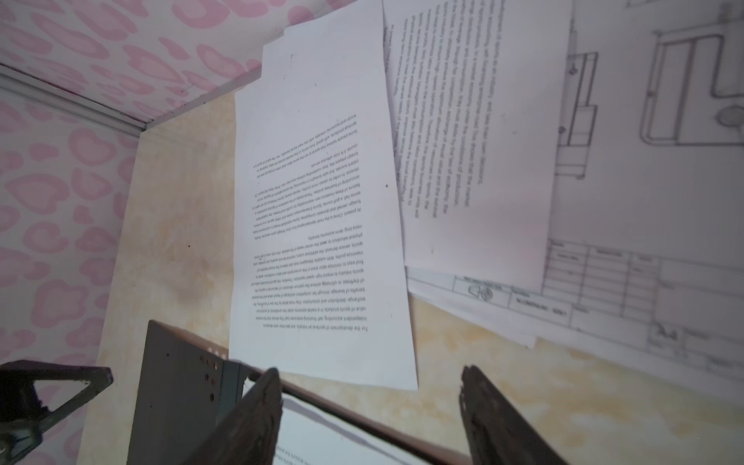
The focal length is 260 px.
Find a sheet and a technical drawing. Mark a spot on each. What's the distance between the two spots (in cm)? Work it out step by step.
Sheet: at (319, 317), depth ~ 21.3 cm
Technical drawing: at (579, 112), depth ~ 13.4 cm
Difference in the image plane ~ 19.4 cm
Depth difference = 21.3 - 13.4 = 7.9 cm
Straight-line distance = sqrt(difference in the image plane**2 + depth difference**2) = sqrt(19.4**2 + 7.9**2) = 20.9 cm
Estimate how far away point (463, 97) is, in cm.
16.8
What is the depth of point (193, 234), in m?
0.36
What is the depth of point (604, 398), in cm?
11.7
